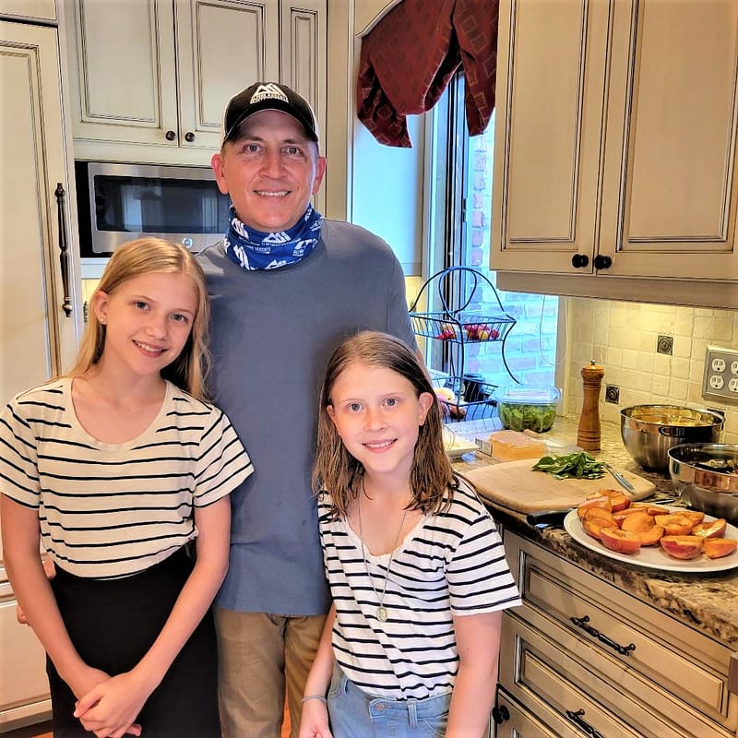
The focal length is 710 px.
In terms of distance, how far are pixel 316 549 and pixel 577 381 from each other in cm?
118

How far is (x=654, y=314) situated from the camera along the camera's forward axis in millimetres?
1900

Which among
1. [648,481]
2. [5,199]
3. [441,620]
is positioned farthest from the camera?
[5,199]

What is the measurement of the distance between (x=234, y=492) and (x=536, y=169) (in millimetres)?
1053

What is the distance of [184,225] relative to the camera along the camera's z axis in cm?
251

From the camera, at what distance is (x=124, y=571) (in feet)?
4.08

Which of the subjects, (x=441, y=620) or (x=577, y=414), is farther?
(x=577, y=414)

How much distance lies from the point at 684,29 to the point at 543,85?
1.26ft

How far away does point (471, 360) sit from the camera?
2.92m

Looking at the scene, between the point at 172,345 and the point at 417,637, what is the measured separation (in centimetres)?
66

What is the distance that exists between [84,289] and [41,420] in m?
1.40

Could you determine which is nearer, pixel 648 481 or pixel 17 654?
pixel 648 481

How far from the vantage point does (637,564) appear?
121 cm

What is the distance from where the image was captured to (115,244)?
241cm

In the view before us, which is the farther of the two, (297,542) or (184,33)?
(184,33)

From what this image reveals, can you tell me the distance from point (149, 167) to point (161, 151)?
9 centimetres

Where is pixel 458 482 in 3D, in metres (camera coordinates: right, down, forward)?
(0.16, 0.20, 1.24)

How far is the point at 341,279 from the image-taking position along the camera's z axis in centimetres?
136

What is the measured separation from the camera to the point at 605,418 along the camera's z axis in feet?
6.95

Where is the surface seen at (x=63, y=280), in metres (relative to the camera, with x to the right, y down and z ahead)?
(-0.93, -0.27, 2.14)

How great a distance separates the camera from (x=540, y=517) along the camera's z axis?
1.42 metres

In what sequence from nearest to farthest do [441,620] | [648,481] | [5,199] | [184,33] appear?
[441,620] < [648,481] < [5,199] < [184,33]

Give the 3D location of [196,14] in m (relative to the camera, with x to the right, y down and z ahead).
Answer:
(-0.61, -1.25, 2.48)
